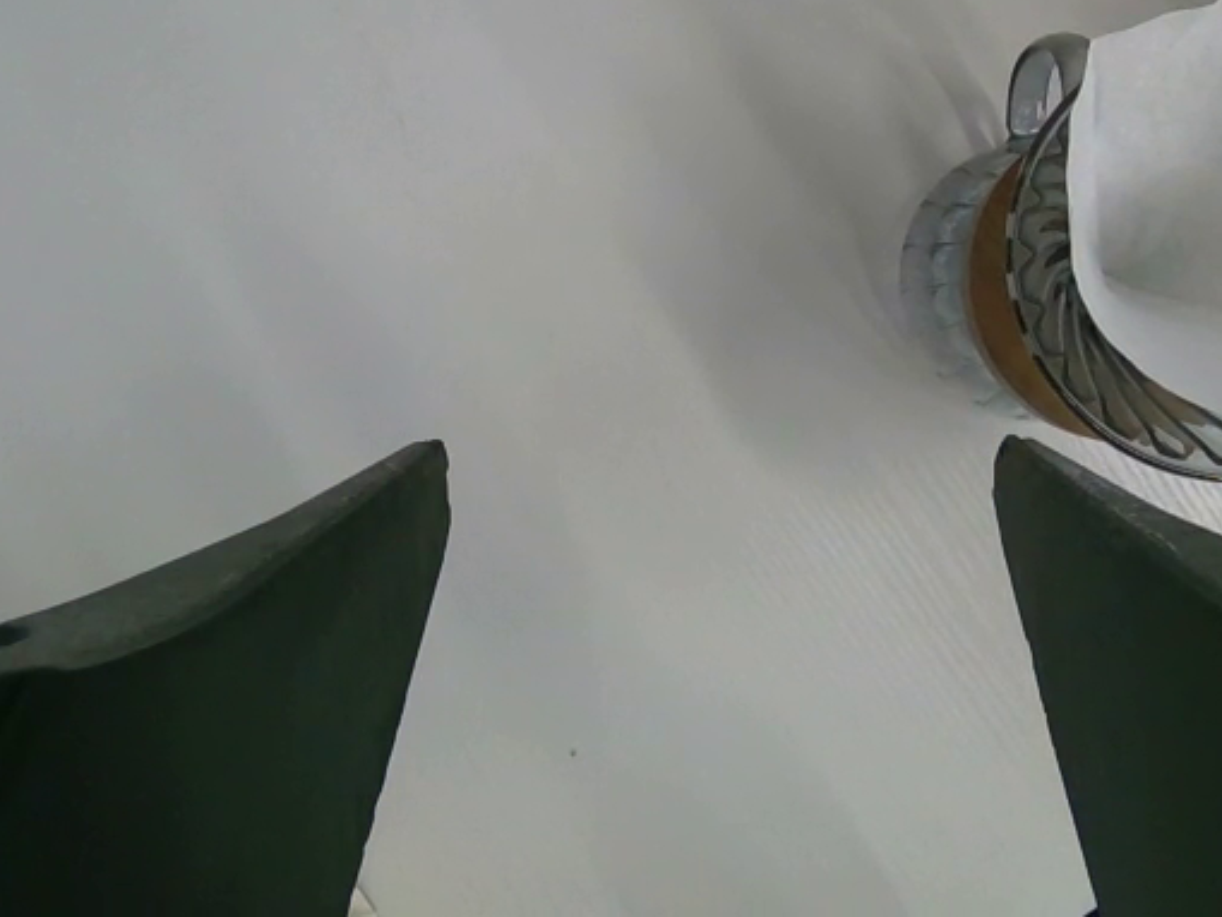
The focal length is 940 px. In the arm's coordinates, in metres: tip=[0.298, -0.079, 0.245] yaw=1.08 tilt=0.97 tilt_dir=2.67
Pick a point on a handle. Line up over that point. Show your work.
Handle: pixel (1028, 82)
Going straight down, the gripper lands at: (743, 444)
Error right in the picture ≈ 0.111 m
Error up in the picture ≈ 0.140 m
Picture right, in the arm's axes = (cos(yaw), sin(yaw)) = (cos(1.08), sin(1.08)) = (0.471, 0.882)
Picture up, in the arm's axes = (-sin(yaw), cos(yaw)) = (-0.882, 0.471)
Move = error right × picture right + error up × picture up = 0.111 × (0.471, 0.882) + 0.140 × (-0.882, 0.471) = (-0.071, 0.164) m
Goal = tip + move = (0.298, -0.079) + (-0.071, 0.164) = (0.227, 0.085) m
Distance to move = √((-0.071)² + 0.164²) = 0.179 m
Lined up before the move (within 0.02 m)? 0.179 ≥ 0.02, so no
